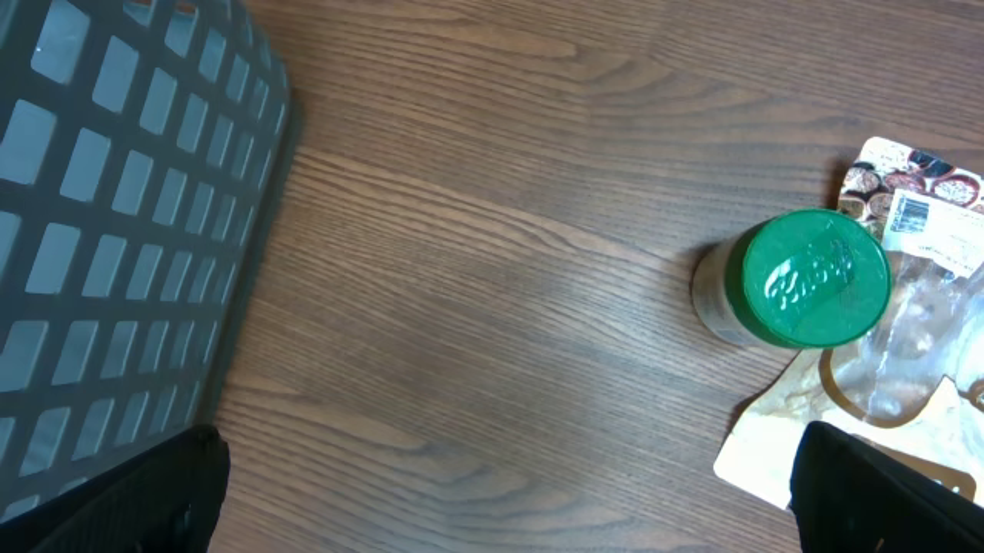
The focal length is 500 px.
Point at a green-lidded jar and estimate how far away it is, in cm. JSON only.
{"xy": [791, 291], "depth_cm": 22.7}
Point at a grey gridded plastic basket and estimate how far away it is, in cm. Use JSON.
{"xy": [151, 120], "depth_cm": 20.4}
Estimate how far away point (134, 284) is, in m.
0.218
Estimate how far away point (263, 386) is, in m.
0.337
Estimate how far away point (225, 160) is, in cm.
26.1
